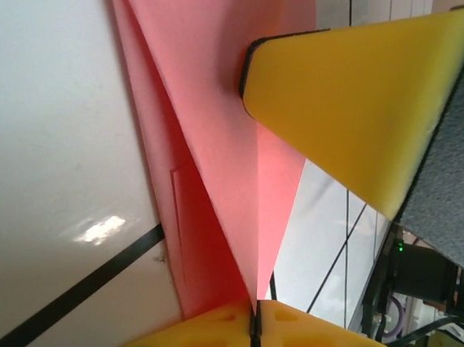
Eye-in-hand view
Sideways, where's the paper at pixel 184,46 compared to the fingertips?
15 mm left, more or less.
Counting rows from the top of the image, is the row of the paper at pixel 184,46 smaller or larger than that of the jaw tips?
The row number is smaller for the paper at pixel 184,46.
